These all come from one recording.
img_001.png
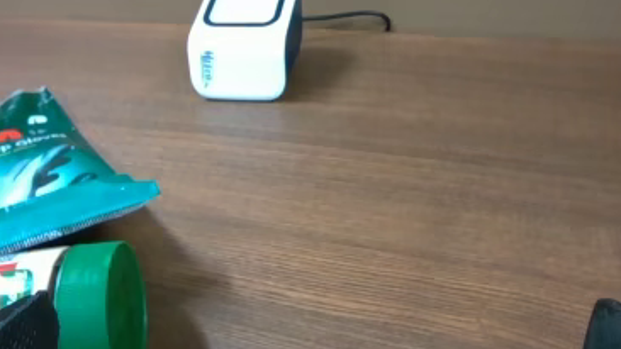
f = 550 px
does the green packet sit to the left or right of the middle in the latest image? left
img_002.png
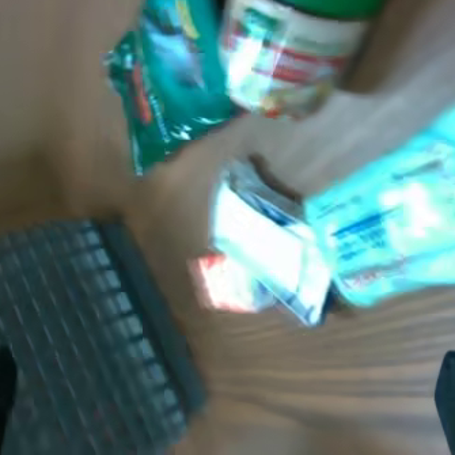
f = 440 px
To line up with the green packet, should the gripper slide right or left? right
